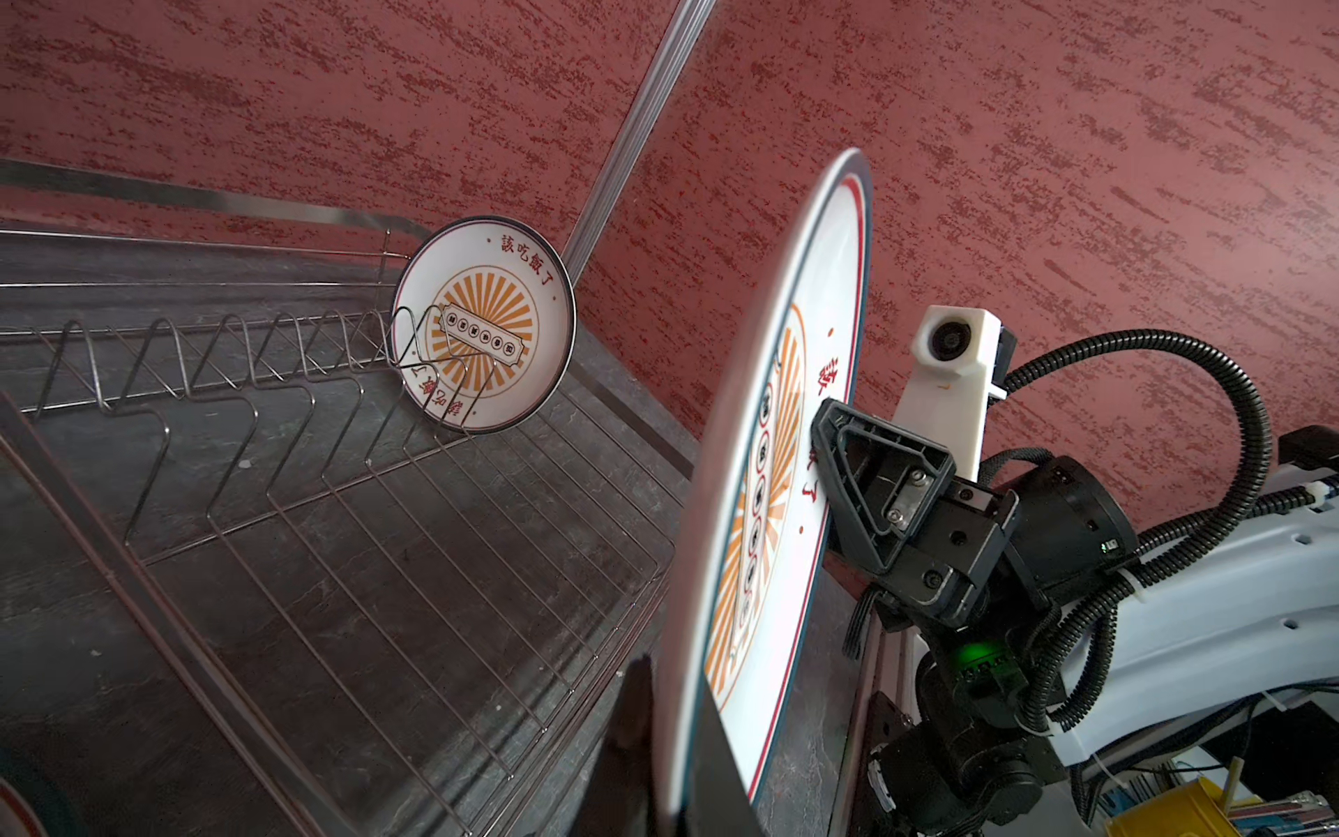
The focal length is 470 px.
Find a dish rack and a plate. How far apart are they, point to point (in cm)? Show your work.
Dish rack: at (392, 585), depth ~ 30.9 cm
Plate: at (485, 303), depth ~ 42.4 cm
Difference across the image ~ 19.9 cm
Depth difference = 42.4 - 30.9 = 11.5 cm
Total distance = sqrt(difference across the image**2 + depth difference**2) = sqrt(19.9**2 + 11.5**2) = 23.0 cm
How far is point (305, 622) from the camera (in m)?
0.267
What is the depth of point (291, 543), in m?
0.293
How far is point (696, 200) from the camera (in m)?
0.760
